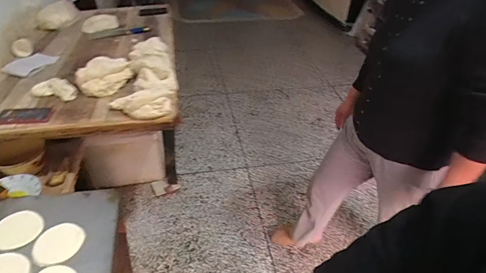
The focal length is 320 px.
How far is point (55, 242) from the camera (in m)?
0.85
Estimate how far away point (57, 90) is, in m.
1.20
